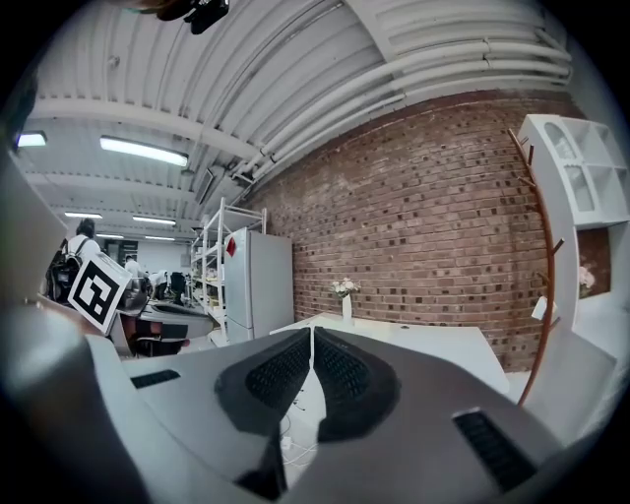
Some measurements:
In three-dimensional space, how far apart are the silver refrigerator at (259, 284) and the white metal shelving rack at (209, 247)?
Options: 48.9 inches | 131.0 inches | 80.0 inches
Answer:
80.0 inches
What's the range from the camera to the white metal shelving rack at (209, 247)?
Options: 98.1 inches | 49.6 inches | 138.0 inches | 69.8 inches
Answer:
98.1 inches
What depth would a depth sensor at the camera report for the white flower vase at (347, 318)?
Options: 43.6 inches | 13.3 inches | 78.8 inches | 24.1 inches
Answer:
43.6 inches
